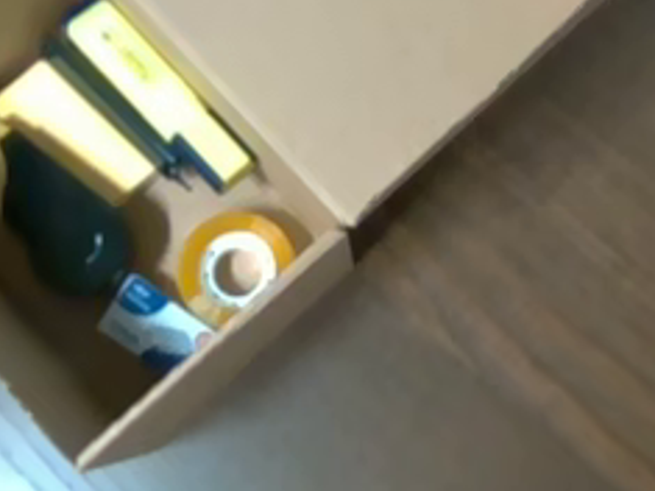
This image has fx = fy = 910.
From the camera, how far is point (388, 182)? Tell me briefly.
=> Depth: 34cm.
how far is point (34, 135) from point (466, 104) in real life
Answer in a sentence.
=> I get 22cm.
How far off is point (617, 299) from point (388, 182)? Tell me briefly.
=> Just about 15cm.
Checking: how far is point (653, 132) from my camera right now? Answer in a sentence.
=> I'd estimate 44cm.
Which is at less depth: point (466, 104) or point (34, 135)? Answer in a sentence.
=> Pretty sure it's point (466, 104).
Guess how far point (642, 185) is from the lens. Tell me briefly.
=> 44cm, roughly.
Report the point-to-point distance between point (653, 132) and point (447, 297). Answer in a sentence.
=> I get 13cm.
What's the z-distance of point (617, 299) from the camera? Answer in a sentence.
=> That's 43cm.
